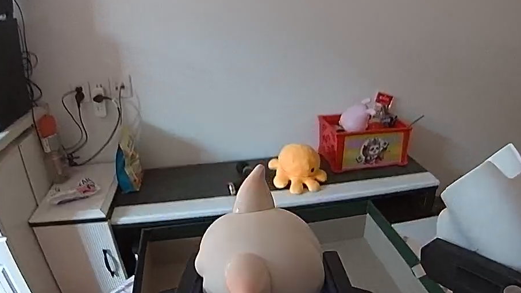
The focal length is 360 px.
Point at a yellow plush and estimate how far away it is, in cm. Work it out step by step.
Position in the image: (296, 166)
Endpoints: (290, 144), (303, 190)
Size in pixels = √((303 − 290)² + (190 − 144)²) = 48 px
Physical size ≈ 16.2 cm
Depth = focal length × physical size ÷ size in pixels = 360 × 16.2 ÷ 48 = 121.5 cm
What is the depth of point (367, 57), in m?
1.367
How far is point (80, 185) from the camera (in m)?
1.134
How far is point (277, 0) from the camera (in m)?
1.219
